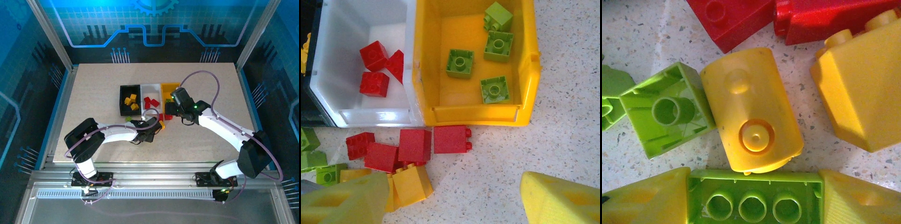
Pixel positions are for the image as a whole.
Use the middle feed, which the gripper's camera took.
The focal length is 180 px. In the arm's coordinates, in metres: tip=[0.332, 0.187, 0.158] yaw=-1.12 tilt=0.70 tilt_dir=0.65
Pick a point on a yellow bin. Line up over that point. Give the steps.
Yellow bin: at (526, 70)
Where the gripper would land: (472, 166)
Offset right in the picture ≈ 0.060 m
Offset up in the picture ≈ 0.093 m
Picture right, in the arm's axes = (cos(yaw), sin(yaw)) = (cos(-1.12), sin(-1.12)) = (0.436, -0.900)
Picture up, in the arm's axes = (-sin(yaw), cos(yaw)) = (0.900, 0.436)
Move = offset right · picture right + offset up · picture up = 0.060 · (0.436, -0.900) + 0.093 · (0.900, 0.436) = (0.110, -0.013) m
New position = tip + move = (0.332, 0.187) + (0.110, -0.013) = (0.442, 0.174) m
Length of the move = √(0.110² + (-0.013)²) = 0.111 m
Already lined up (within 0.02 m)? 0.111 ≥ 0.02, so no
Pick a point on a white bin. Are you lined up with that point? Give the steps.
White bin: at (347, 28)
Where the gripper would land: (472, 166)
Offset right in the picture ≈ -0.159 m
Offset up in the picture ≈ 0.185 m
Picture right, in the arm's axes = (cos(yaw), sin(yaw)) = (cos(-1.12), sin(-1.12)) = (0.436, -0.900)
Picture up, in the arm's axes = (-sin(yaw), cos(yaw)) = (0.900, 0.436)
Move = offset right · picture right + offset up · picture up = -0.159 · (0.436, -0.900) + 0.185 · (0.900, 0.436) = (0.097, 0.224) m
New position = tip + move = (0.332, 0.187) + (0.097, 0.224) = (0.429, 0.411) m
Length of the move = √(0.097² + 0.224²) = 0.244 m
Lined up (within 0.02 m)? 0.244 ≥ 0.02, so no
